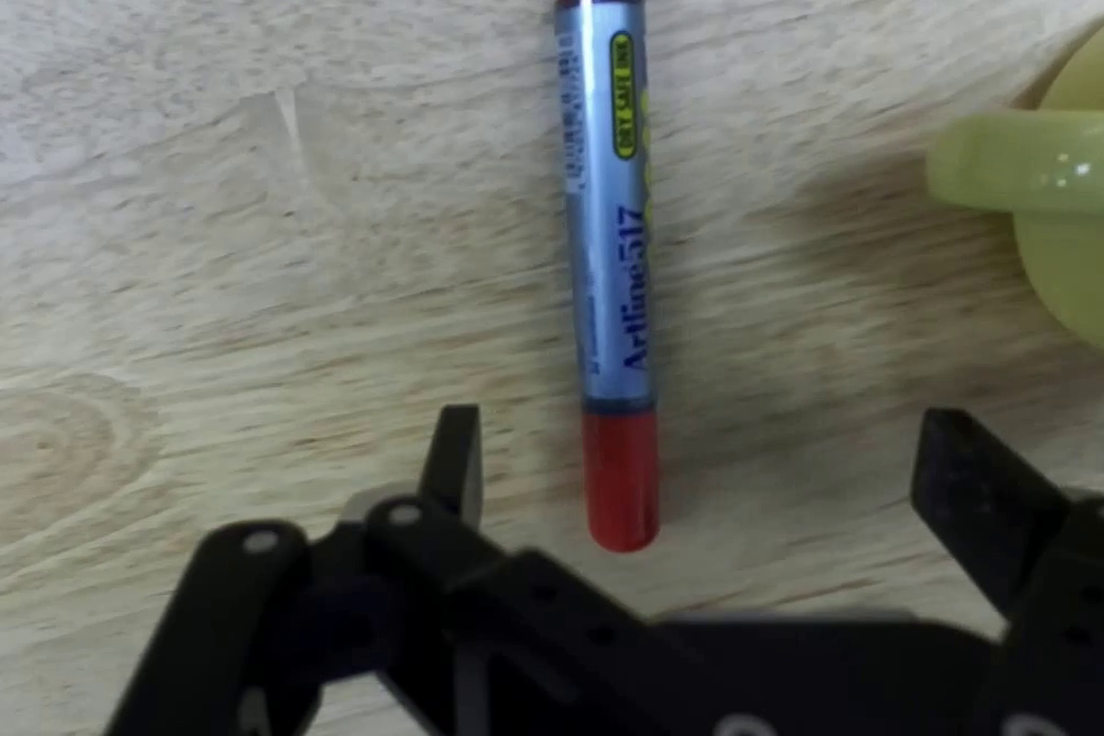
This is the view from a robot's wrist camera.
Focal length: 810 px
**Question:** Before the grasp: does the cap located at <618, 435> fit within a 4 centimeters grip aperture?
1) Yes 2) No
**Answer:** 1)

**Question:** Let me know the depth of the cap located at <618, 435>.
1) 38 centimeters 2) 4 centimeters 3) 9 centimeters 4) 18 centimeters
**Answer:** 4)

